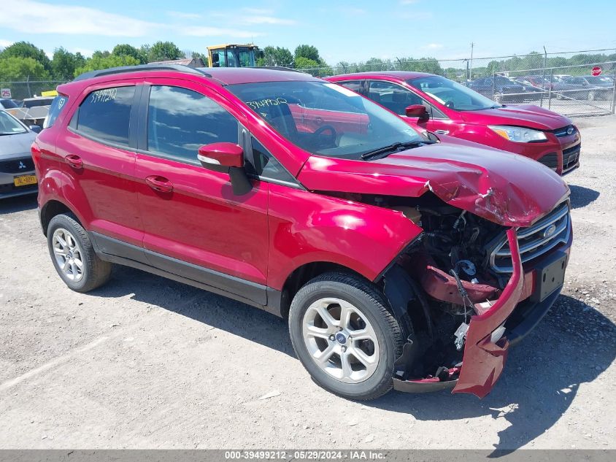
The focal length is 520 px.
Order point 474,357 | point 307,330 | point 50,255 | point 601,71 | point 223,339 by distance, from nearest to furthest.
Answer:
point 474,357 < point 307,330 < point 223,339 < point 50,255 < point 601,71

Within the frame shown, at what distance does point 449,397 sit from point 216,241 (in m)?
1.83

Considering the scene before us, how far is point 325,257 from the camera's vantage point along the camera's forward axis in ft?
9.95

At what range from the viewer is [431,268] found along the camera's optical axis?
2927mm

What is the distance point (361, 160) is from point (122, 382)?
2150mm

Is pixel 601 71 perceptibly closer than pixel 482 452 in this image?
No

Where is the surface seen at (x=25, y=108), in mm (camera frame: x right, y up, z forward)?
(-10017, 4343, 18553)

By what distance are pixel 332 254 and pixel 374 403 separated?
0.98m

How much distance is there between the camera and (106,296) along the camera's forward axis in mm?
4904

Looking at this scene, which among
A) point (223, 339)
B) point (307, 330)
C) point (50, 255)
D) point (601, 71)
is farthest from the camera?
point (601, 71)

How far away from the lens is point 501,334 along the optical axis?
2.85 meters

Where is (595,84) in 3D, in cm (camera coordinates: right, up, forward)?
(1184, 603, 2152)

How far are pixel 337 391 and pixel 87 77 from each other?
3633 mm

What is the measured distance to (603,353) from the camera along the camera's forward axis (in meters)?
3.55

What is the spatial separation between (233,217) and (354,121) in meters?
1.23

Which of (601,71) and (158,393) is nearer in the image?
(158,393)

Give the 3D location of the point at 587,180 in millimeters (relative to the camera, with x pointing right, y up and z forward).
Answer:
(4438, 799, 8302)

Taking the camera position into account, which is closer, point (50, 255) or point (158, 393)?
point (158, 393)

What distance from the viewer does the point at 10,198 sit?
29.3 ft

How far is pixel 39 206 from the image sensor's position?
5.01m

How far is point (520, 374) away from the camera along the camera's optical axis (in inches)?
132

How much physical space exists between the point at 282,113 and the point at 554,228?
1951mm

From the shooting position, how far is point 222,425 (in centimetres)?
304
